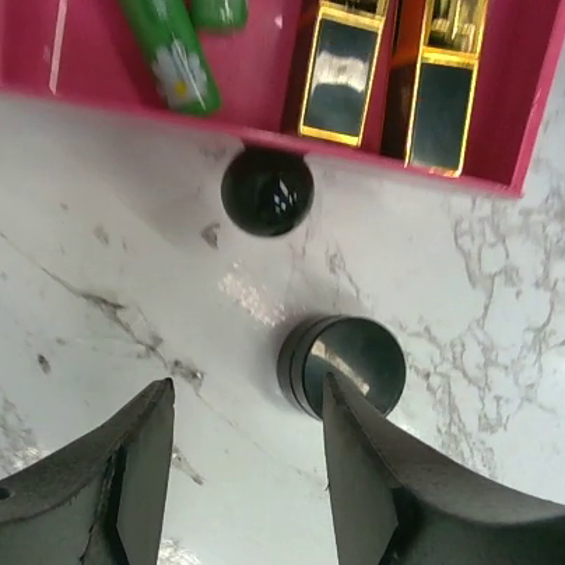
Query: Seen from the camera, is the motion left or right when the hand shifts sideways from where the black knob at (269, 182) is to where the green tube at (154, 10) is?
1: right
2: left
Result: 2
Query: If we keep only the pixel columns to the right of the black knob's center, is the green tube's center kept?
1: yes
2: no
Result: 2
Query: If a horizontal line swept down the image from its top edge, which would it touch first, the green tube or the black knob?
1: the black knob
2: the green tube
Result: 2
